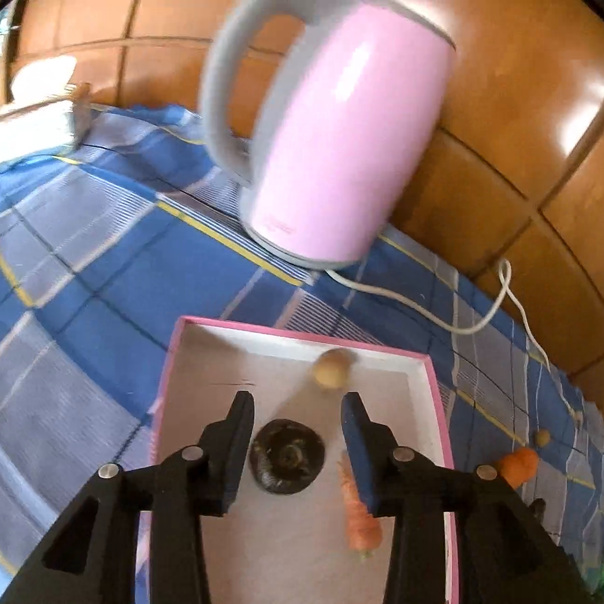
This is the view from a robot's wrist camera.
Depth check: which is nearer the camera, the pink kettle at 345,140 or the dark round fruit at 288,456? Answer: The dark round fruit.
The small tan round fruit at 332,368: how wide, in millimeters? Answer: About 26 millimeters.
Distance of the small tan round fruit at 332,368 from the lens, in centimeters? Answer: About 18.9 centimeters.
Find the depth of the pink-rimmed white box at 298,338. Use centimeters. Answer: About 18.4 centimeters.
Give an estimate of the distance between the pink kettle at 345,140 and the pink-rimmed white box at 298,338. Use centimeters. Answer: About 14.2 centimeters.
